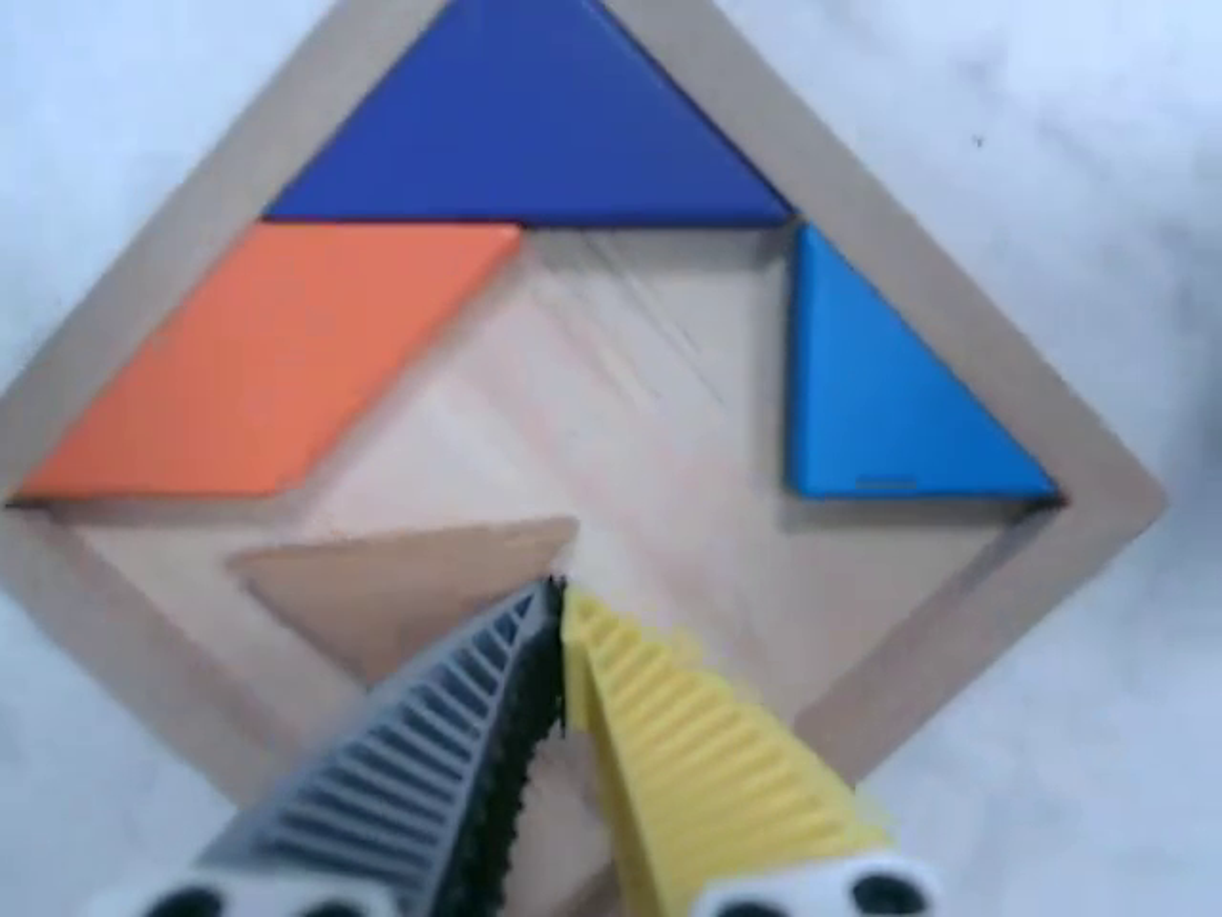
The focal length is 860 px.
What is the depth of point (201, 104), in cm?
12.2
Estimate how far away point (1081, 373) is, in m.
0.125
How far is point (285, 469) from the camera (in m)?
0.121
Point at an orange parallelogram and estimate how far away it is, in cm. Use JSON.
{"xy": [268, 356], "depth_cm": 11.9}
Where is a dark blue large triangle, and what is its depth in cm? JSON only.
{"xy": [526, 125], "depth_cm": 11.3}
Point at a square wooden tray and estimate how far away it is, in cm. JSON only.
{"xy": [1091, 499], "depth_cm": 11.7}
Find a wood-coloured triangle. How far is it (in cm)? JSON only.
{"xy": [361, 581], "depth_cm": 12.8}
